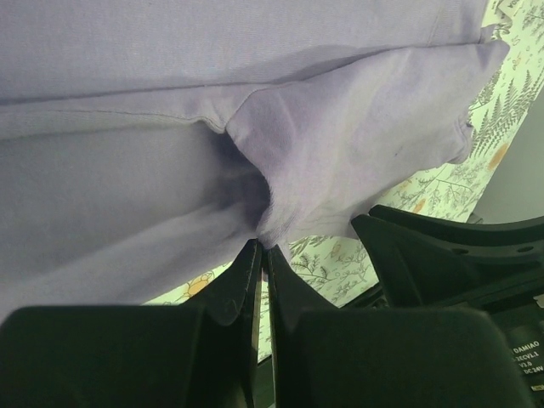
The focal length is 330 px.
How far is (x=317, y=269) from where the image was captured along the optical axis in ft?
0.95

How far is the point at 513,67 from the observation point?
0.31 metres

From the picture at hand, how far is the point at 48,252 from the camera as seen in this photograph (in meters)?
0.13

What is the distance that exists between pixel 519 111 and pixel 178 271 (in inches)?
17.14

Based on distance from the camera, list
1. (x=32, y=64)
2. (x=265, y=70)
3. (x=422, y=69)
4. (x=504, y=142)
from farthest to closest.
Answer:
(x=504, y=142) → (x=422, y=69) → (x=265, y=70) → (x=32, y=64)

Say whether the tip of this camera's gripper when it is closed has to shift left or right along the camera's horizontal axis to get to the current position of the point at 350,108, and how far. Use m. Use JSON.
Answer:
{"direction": "right", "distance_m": 0.046}

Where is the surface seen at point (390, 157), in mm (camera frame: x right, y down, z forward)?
(86, -34, 229)

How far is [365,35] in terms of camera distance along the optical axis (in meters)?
0.17

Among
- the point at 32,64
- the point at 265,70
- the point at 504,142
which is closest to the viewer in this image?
the point at 32,64

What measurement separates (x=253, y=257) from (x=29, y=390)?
0.298 feet

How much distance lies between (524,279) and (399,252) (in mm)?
74

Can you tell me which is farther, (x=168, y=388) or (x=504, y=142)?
(x=504, y=142)

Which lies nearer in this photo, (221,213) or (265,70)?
(265,70)

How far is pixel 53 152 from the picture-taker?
0.367 ft

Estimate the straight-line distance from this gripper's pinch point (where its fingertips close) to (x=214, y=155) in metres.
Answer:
0.05

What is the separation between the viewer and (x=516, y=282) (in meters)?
0.18

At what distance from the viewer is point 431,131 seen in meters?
0.24

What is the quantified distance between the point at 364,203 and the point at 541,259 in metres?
0.11

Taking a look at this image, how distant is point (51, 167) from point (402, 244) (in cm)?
21.1

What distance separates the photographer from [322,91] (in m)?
0.16

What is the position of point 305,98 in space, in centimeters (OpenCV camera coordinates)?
(1.9, -5.1, 15.7)

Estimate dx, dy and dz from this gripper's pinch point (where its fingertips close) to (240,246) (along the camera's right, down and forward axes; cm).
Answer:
(-1.3, 0.5, 4.2)

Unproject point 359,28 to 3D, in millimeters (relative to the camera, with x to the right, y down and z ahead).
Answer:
(47, -90, 166)

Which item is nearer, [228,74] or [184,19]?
[184,19]

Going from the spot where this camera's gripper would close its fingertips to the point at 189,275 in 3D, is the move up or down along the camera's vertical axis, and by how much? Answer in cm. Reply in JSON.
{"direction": "down", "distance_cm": 2.0}

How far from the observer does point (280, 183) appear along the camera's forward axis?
0.15 metres

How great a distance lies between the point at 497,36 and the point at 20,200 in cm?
33.1
